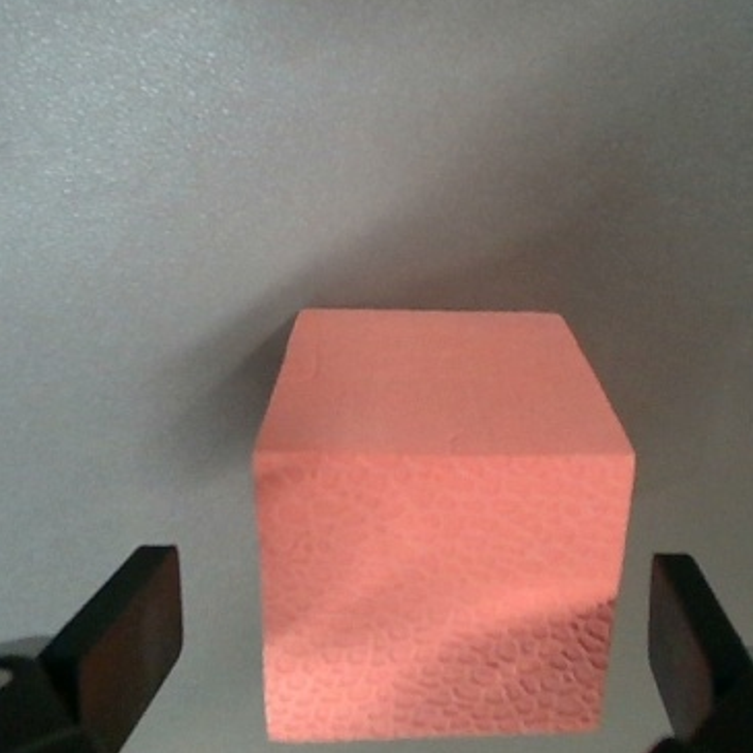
With the gripper opened to 7.9cm, will the orange block fit between the fingers? Answer: yes
How long is it, the orange block (cm)? Leave out the unit. Answer: 8.0
From the camera, how far is the orange block (cm)? Leave out the unit. Answer: 11.9
